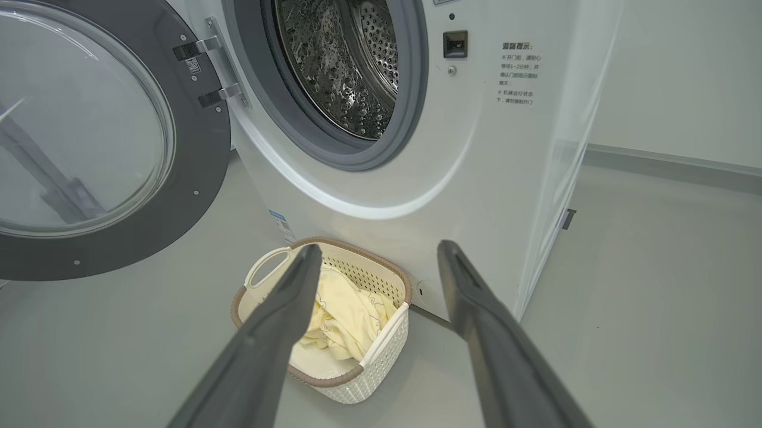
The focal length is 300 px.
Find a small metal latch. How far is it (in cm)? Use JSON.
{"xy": [186, 51], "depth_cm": 42.7}
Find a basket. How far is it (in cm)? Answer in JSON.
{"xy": [345, 379], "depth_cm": 35.3}
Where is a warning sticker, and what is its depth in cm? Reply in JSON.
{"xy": [278, 217], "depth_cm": 70.5}
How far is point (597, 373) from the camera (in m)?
0.445
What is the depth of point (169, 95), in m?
0.422
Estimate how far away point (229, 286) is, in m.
0.726
